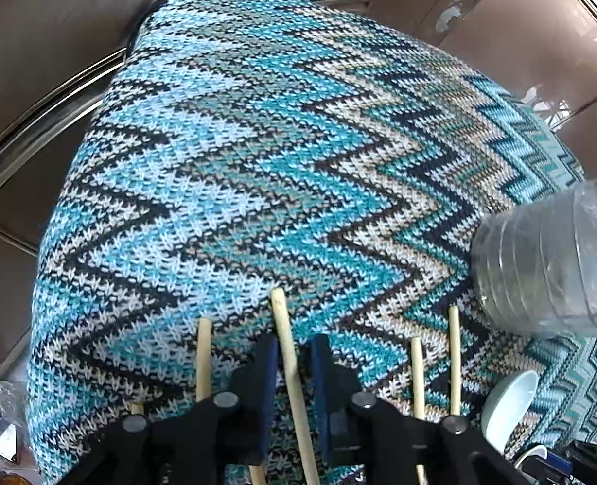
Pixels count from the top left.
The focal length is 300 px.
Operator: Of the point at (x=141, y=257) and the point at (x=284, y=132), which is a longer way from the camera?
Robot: point at (x=284, y=132)
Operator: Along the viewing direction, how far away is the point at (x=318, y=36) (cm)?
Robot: 17.8
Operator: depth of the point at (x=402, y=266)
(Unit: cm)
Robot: 14.3
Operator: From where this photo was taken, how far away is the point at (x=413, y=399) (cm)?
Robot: 12.5
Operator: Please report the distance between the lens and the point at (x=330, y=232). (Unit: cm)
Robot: 13.8
